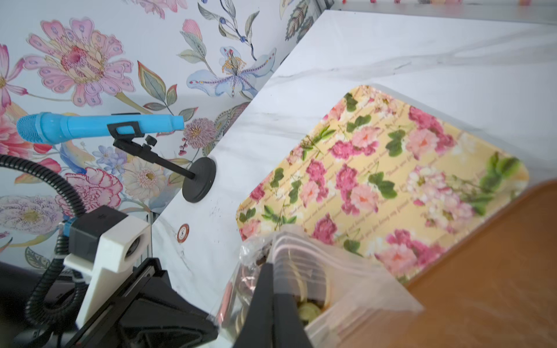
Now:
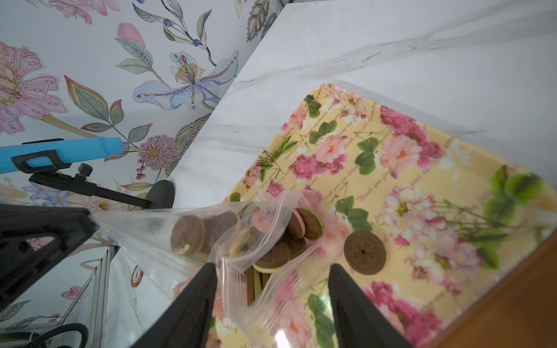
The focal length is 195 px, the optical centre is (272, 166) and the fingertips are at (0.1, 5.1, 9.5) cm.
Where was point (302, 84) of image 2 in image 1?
[339, 83]
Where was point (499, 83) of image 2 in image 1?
[501, 95]
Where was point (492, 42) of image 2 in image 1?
[502, 64]
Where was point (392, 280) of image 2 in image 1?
[410, 228]
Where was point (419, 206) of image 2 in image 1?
[434, 179]
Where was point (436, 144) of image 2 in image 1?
[450, 136]
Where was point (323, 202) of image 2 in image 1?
[358, 176]
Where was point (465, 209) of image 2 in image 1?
[467, 181]
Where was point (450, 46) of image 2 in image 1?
[468, 64]
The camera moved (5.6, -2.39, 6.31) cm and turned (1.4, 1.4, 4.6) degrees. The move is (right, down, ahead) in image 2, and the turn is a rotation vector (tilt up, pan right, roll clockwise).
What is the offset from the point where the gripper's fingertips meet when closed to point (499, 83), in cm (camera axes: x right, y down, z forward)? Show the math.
In image 1: (501, 95)
Lens distortion: small
Without the rotation = (501, 95) rotated by (-1.4, -1.4, -4.6) degrees = (482, 85)
Parallax in x = 482 - 499 = -17 px
Pixels from centre = 482 - 272 = 210 px
Depth = (focal length * move right - pixels from centre * move ahead) / parallax = (195 * 5.6 - 210 * 6.31) / (-17) = (1092 - 1325.1) / (-17) = -233.1 / (-17) = 13.7 cm
Right of the camera: about 16.0 cm
Down from the camera: about -5.4 cm
Offset = (right, down, depth) - fingertips = (16.0, -5.4, 13.7) - (0.1, 5.1, 9.5) = (15.9, -10.5, 4.2) cm
Would the fingertips close on that exact spot? no
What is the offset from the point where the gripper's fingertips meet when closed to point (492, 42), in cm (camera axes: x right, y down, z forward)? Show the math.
In image 1: (502, 64)
Lens distortion: small
Without the rotation = (502, 64) rotated by (-1.4, -1.4, -4.6) degrees = (480, 56)
Parallax in y = 56 - 42 = 14 px
Pixels from centre = 56 - 166 = -110 px
Depth = (focal length * move down - pixels from centre * move ahead) / parallax = (195 * (-2.39) - (-110) * 6.31) / 14 = (-466.05 - (-694.1)) / 14 = 228.05 / 14 = 16.3 cm
Right of the camera: about 18.5 cm
Down from the camera: about -9.7 cm
Offset = (right, down, depth) - fingertips = (18.5, -9.7, 16.3) - (0.1, 5.1, 9.5) = (18.4, -14.8, 6.8) cm
Would the fingertips close on that exact spot? no
